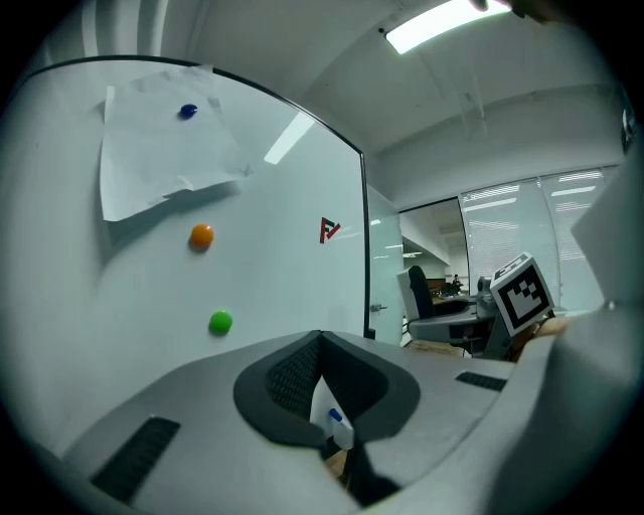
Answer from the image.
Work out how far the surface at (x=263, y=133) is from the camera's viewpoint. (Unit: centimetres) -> 23.7 cm
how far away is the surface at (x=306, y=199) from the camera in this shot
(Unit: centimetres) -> 29.4 cm
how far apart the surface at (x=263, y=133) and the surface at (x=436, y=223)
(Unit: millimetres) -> 2581 mm
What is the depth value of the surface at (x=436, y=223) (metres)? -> 1.988 m
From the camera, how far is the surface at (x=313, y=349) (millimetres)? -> 93 mm
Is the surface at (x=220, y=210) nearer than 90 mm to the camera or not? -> No
